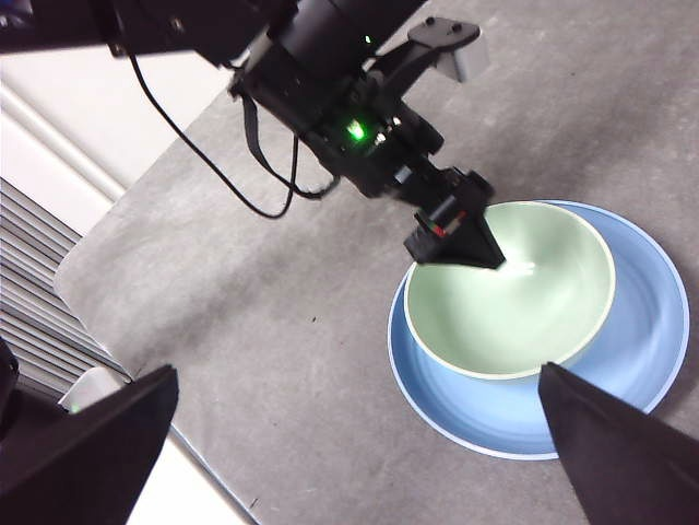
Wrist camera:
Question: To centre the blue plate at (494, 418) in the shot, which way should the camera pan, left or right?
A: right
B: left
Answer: A

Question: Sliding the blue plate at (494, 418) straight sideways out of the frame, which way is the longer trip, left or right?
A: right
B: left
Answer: B

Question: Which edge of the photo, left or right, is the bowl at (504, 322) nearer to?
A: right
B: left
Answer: A

